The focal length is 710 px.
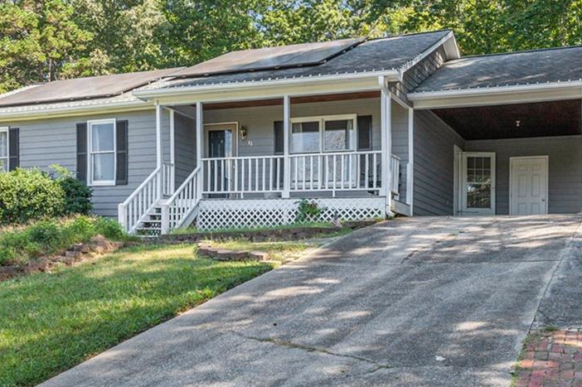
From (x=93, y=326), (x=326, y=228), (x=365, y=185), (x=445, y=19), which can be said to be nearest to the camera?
(x=93, y=326)

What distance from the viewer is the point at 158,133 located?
47.2 feet

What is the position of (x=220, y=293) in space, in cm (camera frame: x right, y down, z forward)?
(-76, 107, 761)

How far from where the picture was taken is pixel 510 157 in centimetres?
1826

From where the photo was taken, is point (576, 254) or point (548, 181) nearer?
point (576, 254)

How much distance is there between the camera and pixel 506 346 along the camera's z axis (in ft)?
17.6

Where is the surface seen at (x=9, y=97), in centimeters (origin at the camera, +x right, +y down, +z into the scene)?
(-753, -257, 1853)

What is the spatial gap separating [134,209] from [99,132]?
123 inches

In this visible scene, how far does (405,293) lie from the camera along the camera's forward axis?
7.18m

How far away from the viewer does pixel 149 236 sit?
42.6 feet

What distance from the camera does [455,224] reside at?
1172cm

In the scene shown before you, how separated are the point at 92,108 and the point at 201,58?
11.4 meters

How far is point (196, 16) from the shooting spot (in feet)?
86.7

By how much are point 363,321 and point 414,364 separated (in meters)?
1.20

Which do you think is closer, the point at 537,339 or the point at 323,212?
the point at 537,339

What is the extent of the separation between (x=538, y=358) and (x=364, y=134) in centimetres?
996

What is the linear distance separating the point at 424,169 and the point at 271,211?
3594 millimetres

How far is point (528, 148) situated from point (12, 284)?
13382 mm

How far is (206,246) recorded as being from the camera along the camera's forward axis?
10.5 meters

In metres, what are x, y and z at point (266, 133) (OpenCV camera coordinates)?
(-0.54, -1.32, 15.62)

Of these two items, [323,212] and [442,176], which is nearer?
[323,212]

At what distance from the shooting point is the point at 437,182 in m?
16.1

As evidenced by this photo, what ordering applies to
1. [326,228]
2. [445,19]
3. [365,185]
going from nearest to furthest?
[326,228] → [365,185] → [445,19]
